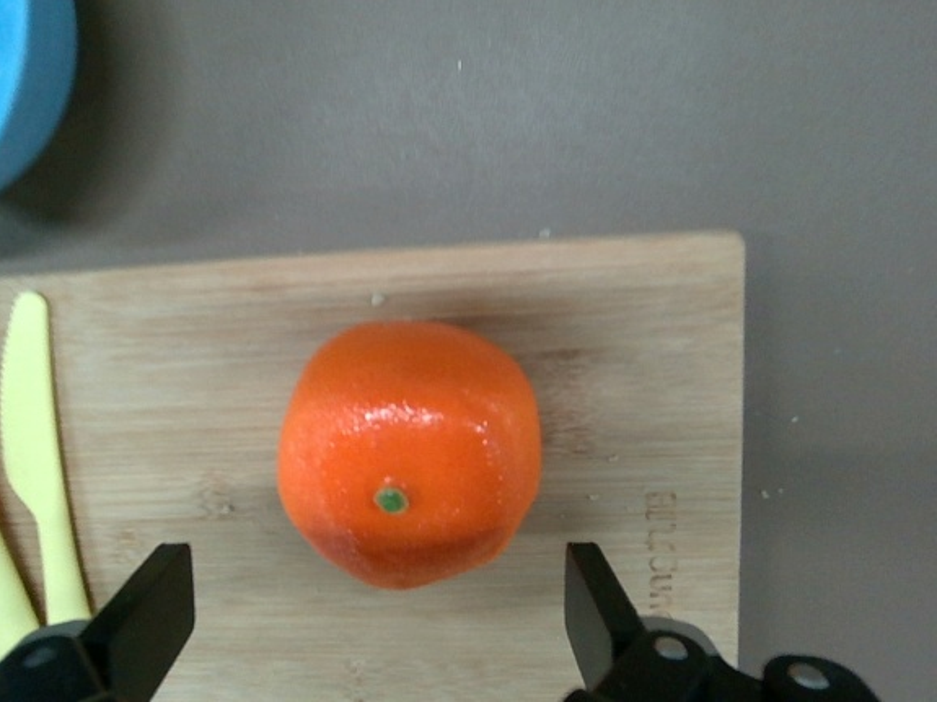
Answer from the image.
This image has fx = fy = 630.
To place the wooden cutting board seen at (178,359) at the orange seen at (409,453), which direction across the image would it travel, left or right? right
moving the gripper 0.1 m forward: do the fingertips end up past the wooden cutting board seen at (178,359)? yes
